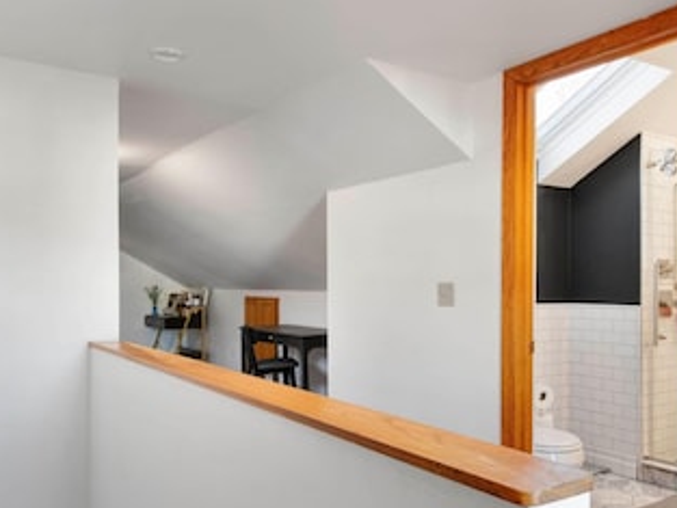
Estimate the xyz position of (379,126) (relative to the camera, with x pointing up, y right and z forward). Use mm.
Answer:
(623, 210, 3230)

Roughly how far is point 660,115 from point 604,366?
164cm

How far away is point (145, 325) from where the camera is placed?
7338 millimetres

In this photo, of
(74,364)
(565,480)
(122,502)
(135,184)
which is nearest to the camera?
(565,480)

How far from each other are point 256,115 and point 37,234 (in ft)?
4.80

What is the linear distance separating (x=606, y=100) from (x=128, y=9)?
9.10ft

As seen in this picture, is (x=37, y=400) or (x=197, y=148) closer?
(x=37, y=400)

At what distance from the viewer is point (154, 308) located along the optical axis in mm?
7509

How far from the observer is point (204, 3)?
237 centimetres

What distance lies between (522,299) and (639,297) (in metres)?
1.65

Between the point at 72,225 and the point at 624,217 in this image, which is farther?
the point at 624,217

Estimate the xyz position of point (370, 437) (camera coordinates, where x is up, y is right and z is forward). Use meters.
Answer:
(-0.34, 0.06, 1.15)

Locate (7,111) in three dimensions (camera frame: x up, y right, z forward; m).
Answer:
(0.62, -1.46, 2.92)

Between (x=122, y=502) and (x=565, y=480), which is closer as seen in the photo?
(x=565, y=480)

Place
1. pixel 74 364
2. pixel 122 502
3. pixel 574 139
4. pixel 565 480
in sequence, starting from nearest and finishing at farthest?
1. pixel 565 480
2. pixel 122 502
3. pixel 74 364
4. pixel 574 139

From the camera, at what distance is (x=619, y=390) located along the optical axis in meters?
4.06

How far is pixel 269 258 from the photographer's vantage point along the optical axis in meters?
5.42

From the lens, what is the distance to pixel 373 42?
8.83ft

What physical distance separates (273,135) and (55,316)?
1677mm

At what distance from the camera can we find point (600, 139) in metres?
4.02

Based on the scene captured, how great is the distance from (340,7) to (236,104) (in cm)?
139

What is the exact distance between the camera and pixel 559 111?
3.97m

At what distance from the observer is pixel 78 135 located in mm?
3092
